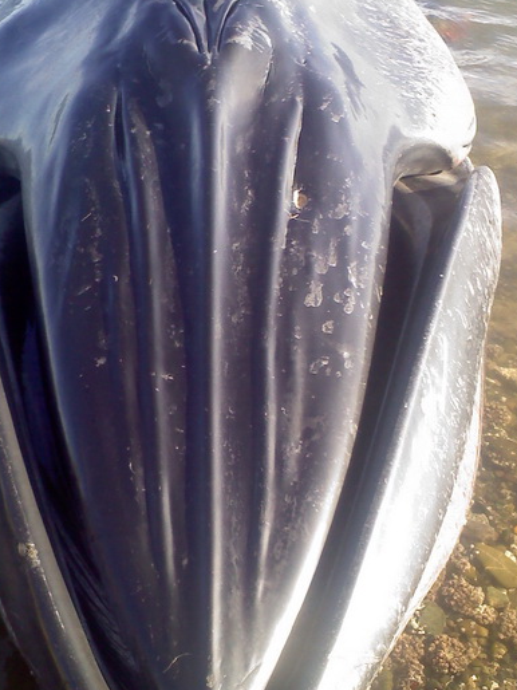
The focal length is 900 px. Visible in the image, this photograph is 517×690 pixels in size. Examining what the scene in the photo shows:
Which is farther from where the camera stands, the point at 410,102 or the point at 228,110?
the point at 410,102

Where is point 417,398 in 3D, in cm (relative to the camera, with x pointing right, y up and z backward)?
(43, -15, -248)

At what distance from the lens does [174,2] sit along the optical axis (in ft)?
9.69

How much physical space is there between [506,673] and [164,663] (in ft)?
4.05

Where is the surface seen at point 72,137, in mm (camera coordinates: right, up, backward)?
(-564, 629, -2734)

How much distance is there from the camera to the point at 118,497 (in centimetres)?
224

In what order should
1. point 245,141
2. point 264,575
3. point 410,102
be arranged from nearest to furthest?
1. point 264,575
2. point 245,141
3. point 410,102

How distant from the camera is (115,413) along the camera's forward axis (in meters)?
2.32

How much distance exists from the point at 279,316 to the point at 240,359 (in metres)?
0.17

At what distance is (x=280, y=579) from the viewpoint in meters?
2.17

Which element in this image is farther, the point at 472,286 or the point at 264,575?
the point at 472,286

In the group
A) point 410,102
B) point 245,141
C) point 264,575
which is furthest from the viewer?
point 410,102

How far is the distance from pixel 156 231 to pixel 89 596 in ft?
3.28

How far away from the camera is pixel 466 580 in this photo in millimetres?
3061

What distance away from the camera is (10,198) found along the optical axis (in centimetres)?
304

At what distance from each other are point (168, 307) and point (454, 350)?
2.90ft

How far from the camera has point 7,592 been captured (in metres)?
2.32

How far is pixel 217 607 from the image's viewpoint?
210cm

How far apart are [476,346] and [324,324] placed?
25.8 inches

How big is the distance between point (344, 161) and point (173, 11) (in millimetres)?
749

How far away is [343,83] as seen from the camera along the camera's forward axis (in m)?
2.94

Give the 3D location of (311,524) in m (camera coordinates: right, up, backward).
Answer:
(0.13, -0.45, -2.25)

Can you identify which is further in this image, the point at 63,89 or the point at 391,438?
the point at 63,89
